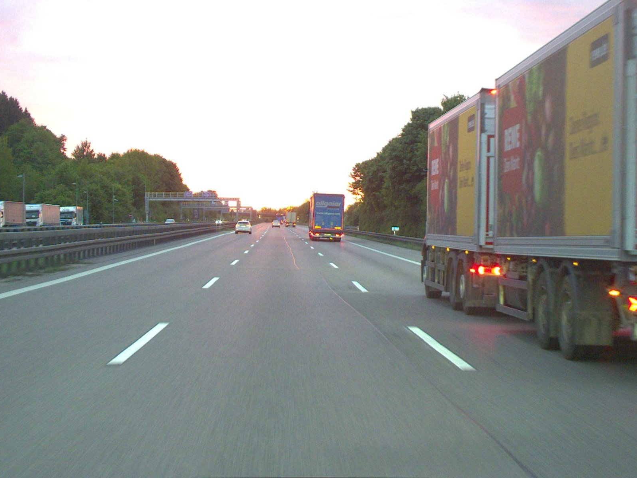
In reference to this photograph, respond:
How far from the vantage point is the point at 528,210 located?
60.6 ft

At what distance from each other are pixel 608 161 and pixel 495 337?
6.63 m

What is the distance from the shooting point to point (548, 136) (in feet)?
56.1

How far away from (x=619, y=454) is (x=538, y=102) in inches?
349

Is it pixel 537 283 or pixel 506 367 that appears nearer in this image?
pixel 506 367

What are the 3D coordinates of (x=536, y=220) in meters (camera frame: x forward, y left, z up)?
(17.70, -2.82, 0.24)

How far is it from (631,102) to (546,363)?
4333 mm

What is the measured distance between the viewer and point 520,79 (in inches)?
744

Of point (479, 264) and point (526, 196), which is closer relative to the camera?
point (526, 196)

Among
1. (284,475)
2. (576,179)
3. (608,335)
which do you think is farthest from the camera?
(576,179)

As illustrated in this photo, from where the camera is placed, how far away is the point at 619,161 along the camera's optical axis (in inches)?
529

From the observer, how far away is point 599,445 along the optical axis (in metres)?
9.86

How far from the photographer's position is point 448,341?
62.2 ft

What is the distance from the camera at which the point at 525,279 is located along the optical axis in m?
19.0

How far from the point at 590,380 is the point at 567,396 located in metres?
1.61

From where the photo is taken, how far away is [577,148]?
15415 mm

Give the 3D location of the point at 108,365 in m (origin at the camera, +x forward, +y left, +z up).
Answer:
(14.99, 2.31, -1.39)

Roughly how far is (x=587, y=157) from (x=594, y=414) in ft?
13.2

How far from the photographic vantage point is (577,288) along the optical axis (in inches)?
612

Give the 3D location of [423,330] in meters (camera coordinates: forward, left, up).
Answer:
(21.03, -1.61, -1.39)

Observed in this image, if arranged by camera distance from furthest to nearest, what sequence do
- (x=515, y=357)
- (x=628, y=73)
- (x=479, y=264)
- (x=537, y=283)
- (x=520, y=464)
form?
(x=479, y=264) → (x=537, y=283) → (x=515, y=357) → (x=628, y=73) → (x=520, y=464)

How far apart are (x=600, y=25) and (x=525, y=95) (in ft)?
15.1

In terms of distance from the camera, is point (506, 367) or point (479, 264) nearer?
point (506, 367)
